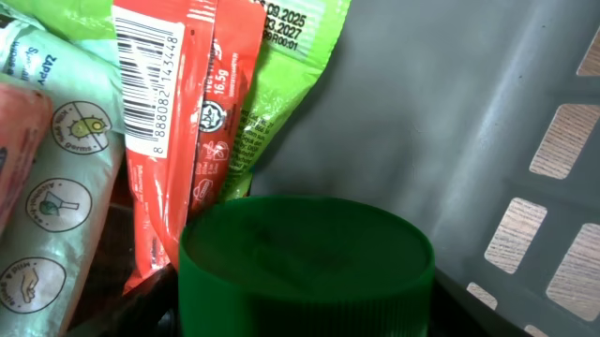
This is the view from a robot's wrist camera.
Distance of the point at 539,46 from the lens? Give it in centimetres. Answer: 11.2 cm
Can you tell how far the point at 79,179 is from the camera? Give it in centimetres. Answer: 7.8 cm
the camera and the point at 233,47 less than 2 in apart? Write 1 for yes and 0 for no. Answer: 0
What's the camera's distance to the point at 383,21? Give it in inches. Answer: 4.3 in
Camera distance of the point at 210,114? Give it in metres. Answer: 0.079 m
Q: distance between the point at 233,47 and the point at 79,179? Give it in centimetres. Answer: 5.2 cm
